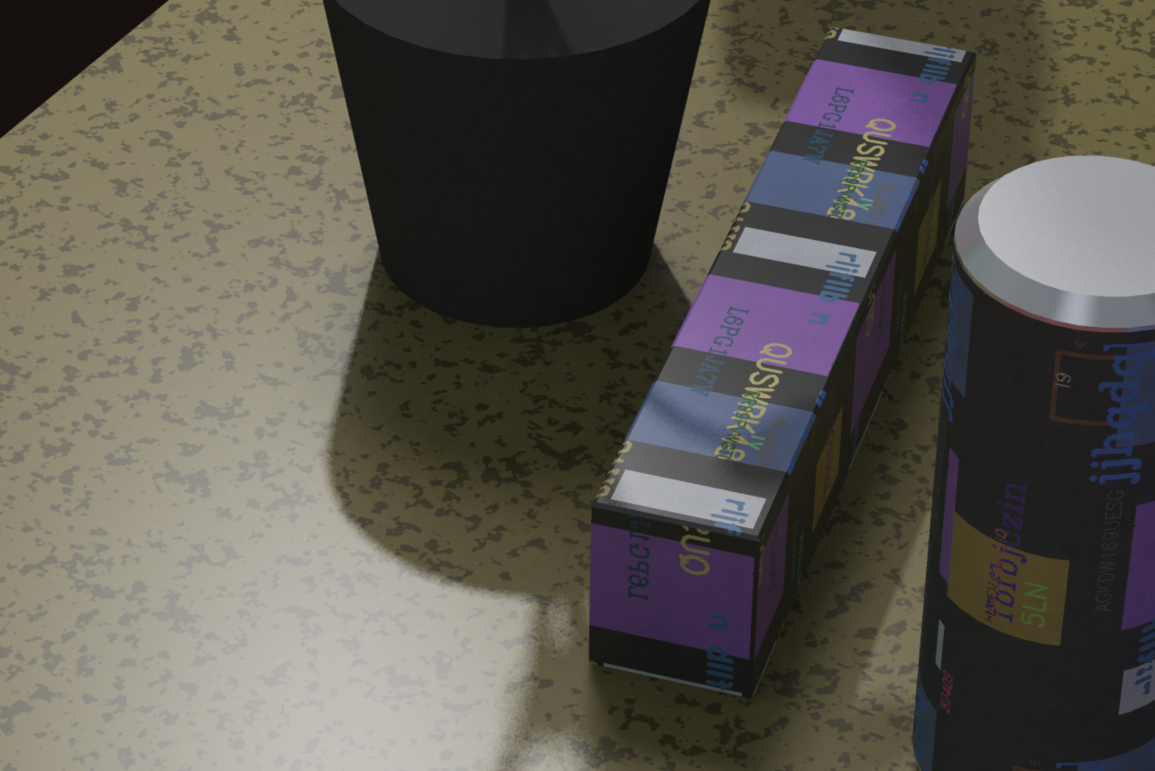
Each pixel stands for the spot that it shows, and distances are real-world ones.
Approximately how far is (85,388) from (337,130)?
118mm

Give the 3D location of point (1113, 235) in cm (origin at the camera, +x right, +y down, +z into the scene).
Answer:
(9.8, -2.8, 75.5)

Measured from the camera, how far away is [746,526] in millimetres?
830

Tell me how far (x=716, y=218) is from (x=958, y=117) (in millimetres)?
66

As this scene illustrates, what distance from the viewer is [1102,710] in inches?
31.35

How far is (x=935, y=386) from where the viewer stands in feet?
3.08

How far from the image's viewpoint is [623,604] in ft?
2.78

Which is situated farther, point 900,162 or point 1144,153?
point 1144,153

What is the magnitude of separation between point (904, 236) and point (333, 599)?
0.15 metres

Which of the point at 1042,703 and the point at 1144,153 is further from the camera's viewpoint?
the point at 1144,153

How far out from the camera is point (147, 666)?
0.86 m

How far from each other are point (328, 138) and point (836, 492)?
0.603 feet

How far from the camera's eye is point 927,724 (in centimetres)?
82.1

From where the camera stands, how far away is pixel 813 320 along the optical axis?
88.5 cm

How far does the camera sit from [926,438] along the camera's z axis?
0.92m

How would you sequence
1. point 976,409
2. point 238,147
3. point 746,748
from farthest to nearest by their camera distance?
point 238,147 > point 746,748 > point 976,409

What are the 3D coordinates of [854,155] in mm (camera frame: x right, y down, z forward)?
(63, -52, 935)

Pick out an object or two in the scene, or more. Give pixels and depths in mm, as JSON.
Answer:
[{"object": "box", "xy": [780, 366], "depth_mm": 872}]
